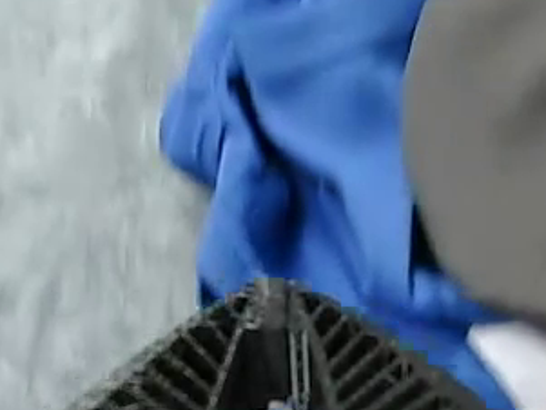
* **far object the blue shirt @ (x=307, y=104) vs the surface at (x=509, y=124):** The blue shirt @ (x=307, y=104).
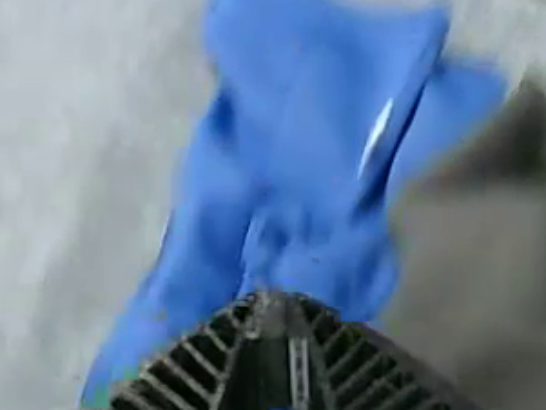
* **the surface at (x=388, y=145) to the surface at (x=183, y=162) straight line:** 8 cm.
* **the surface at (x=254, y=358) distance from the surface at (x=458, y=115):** 21 cm.
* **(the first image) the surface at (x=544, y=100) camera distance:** 19 cm.
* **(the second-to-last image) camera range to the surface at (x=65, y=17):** 34 cm.
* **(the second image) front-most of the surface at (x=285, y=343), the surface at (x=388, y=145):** The surface at (x=285, y=343).
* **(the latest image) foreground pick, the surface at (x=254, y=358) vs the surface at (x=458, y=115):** The surface at (x=254, y=358).
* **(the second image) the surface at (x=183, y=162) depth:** 31 cm.
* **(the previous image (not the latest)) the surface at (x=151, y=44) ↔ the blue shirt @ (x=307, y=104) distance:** 12 cm.
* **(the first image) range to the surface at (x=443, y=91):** 20 cm.
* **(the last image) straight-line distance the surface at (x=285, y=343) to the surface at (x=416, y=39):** 21 cm.
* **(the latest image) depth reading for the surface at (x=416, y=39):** 31 cm.
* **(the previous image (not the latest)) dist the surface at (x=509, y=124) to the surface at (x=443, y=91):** 2 cm.
